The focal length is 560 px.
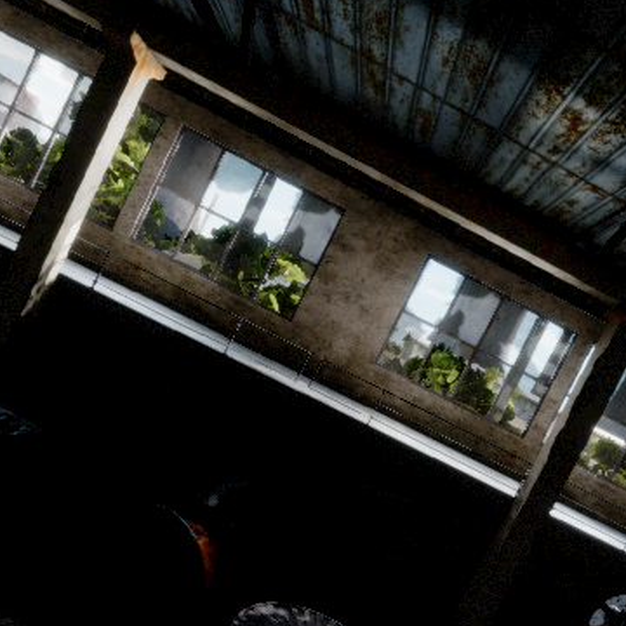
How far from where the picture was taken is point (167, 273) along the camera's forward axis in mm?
12557

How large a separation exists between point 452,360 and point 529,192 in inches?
641

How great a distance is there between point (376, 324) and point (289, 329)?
73.4 inches

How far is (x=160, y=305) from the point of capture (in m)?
12.5

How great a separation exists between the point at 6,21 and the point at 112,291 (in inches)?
244

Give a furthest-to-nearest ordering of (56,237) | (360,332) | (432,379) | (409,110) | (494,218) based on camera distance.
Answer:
(432,379) > (360,332) > (409,110) > (56,237) > (494,218)

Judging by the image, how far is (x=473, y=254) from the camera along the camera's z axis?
11.9m

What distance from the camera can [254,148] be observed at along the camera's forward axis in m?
12.5

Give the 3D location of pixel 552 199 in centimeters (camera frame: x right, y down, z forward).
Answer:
(477, -227, 1087)

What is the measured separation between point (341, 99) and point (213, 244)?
52.1 ft

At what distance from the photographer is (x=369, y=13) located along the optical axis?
8721 mm

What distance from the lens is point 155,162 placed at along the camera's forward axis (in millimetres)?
12708

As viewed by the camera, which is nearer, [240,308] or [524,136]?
[524,136]

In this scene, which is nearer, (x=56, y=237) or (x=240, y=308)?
(x=56, y=237)

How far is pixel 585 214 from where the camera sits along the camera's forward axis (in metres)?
10.7

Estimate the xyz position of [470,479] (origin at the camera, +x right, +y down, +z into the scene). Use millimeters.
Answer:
(2758, 2903, 9206)

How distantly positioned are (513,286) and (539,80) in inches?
193

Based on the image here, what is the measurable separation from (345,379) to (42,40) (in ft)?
29.8

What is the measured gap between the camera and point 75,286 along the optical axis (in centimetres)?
1023

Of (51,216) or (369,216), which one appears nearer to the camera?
(51,216)

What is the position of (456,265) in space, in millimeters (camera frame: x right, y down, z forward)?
(3114, -1024, 11906)

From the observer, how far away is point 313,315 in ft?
40.0

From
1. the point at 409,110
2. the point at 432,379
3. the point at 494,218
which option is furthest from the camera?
the point at 432,379
